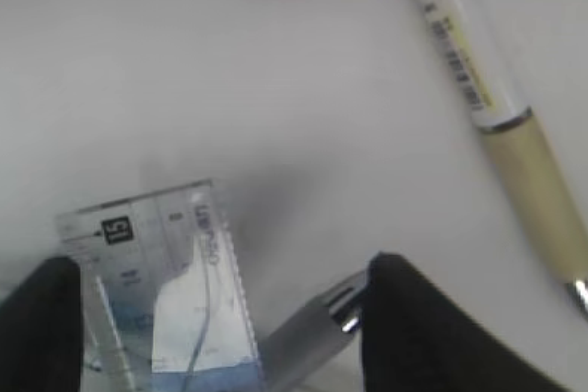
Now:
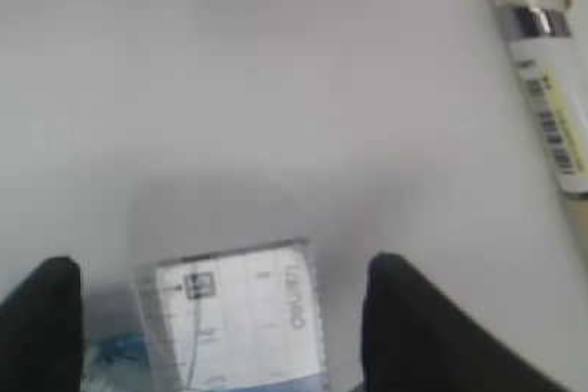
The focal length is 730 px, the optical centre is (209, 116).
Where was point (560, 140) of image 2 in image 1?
[467, 78]
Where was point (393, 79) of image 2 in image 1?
[308, 33]
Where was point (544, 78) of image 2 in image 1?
[445, 19]
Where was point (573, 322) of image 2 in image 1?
[501, 253]
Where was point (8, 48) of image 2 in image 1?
out of view
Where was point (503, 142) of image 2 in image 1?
[418, 85]
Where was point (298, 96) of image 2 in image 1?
[219, 55]
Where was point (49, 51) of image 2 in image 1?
out of view
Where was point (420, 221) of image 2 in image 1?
[345, 166]
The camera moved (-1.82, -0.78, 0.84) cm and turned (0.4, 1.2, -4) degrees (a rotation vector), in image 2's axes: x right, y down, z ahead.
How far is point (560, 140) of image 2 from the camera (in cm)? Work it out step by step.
In image 1: (467, 78)
Lens distortion: small
Without the rotation = (467, 78) rotated by (-0.4, -1.2, 4) degrees = (452, 101)
Parallax in x = 452 - 560 = -108 px
Pixels from centre = 452 - 209 = 243 px
Depth = (focal length · move right - pixels from centre · move ahead) / parallax = (730 · (-1.82) - 243 · 0.84) / (-108) = (-1328.6 - 204.12) / (-108) = -1532.72 / (-108) = 14.2 cm
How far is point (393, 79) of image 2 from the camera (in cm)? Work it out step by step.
In image 1: (308, 33)
Lens distortion: small
Without the rotation = (308, 33) rotated by (-0.4, -1.2, 4) degrees = (298, 45)
Parallax in x = 298 - 393 = -95 px
Pixels from centre = 298 - 209 = 89 px
Depth = (focal length · move right - pixels from centre · move ahead) / parallax = (730 · (-1.82) - 89 · 0.84) / (-95) = (-1328.6 - 74.76) / (-95) = -1403.36 / (-95) = 14.8 cm
